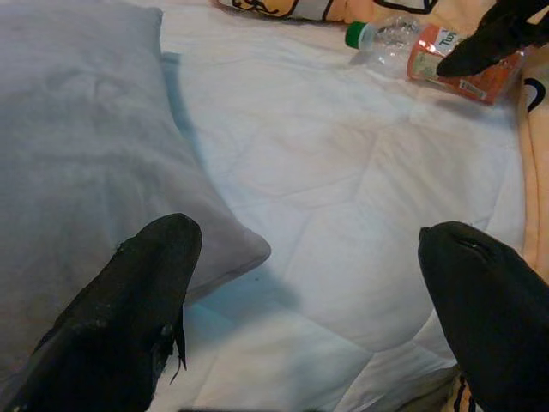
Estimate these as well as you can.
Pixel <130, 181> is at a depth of 0.195 m.
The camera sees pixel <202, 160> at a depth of 0.359 m.
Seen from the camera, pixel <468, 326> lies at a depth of 0.076 m.
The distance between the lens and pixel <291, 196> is 0.320 m.
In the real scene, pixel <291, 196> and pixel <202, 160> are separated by 0.105 m, point to point.
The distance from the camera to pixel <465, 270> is 0.079 m.
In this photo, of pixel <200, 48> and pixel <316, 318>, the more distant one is pixel <200, 48>.
